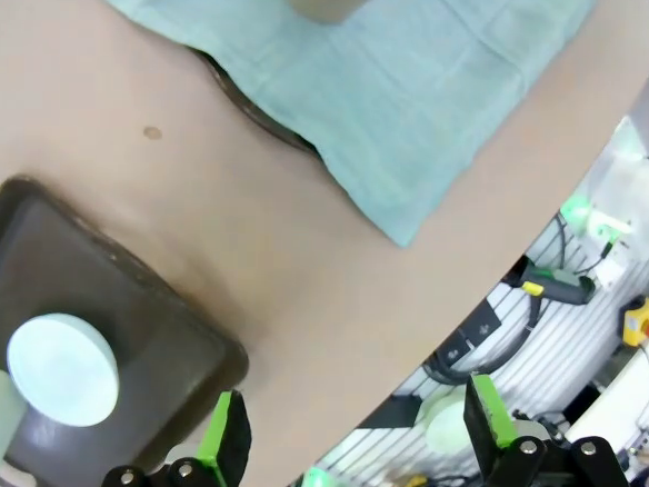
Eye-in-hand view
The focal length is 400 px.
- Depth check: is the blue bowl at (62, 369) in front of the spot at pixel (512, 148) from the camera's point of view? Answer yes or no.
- Yes
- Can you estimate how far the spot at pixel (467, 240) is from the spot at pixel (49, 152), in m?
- 0.407 meters
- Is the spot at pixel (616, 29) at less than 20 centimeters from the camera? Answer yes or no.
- No
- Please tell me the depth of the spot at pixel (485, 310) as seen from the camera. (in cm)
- 58.3 centimeters
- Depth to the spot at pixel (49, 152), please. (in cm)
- 29.4 centimeters
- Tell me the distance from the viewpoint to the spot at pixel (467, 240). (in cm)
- 39.3 centimeters
